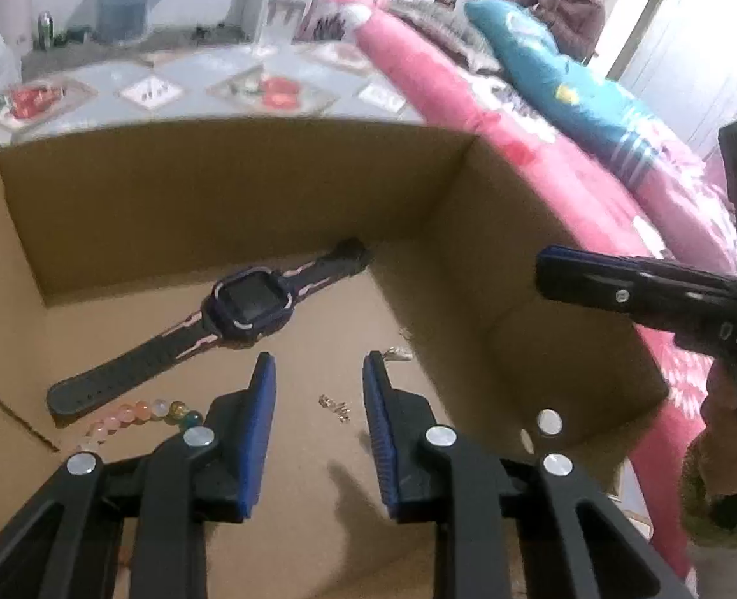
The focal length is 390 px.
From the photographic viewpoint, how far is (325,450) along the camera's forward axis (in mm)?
204

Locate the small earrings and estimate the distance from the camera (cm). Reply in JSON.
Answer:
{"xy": [336, 407], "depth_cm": 22.1}

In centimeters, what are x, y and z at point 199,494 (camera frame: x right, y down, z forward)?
(-3.1, 3.9, 6.4)

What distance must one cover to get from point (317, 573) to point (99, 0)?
2138 mm

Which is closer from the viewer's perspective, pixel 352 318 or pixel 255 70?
pixel 352 318

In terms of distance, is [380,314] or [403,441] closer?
[403,441]

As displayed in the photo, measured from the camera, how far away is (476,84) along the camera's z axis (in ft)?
1.89

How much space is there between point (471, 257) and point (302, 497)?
8.03 inches

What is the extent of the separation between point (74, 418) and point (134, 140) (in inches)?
5.74

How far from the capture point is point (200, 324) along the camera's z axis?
21.4 centimetres

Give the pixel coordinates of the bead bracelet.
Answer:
[140, 413]

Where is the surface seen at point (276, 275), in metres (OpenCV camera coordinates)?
(-0.058, -0.015, 0.240)

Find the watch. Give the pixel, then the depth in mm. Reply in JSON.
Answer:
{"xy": [248, 310], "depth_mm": 221}

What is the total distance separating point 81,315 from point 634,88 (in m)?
3.01

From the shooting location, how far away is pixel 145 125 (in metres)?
0.14

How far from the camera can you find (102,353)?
18.1cm

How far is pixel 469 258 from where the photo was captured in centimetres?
29.0

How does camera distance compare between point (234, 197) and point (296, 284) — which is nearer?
point (234, 197)

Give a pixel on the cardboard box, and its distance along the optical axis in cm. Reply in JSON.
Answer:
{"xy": [216, 195], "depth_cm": 19.5}

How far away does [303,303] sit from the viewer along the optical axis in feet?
0.83

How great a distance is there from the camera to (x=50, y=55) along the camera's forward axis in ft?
3.44
